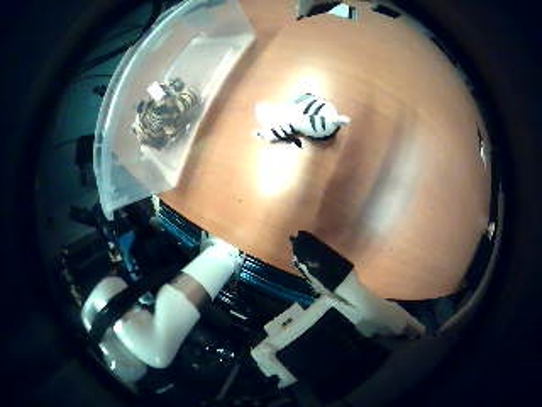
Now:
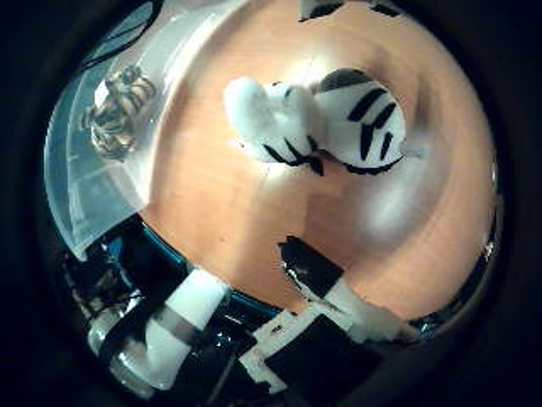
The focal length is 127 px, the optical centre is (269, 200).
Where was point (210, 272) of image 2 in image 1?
[224, 239]
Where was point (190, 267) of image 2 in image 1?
[204, 242]
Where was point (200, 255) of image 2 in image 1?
[219, 222]
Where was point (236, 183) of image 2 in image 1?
[253, 156]
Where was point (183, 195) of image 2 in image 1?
[213, 171]
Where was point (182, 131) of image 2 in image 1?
[215, 127]
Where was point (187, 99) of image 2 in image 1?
[220, 107]
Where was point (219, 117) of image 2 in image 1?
[243, 119]
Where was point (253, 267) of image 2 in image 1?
[262, 222]
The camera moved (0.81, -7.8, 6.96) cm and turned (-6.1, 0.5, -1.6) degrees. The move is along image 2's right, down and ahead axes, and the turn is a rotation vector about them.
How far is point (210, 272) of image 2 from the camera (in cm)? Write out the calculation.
Match in image 1: (224, 239)
Lens distortion: too large to triangulate
Estimated depth ≈ 20.2 cm
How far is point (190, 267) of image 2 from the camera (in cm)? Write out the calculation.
Match in image 1: (204, 242)
Lens distortion: too large to triangulate
Estimated depth ≈ 26.9 cm
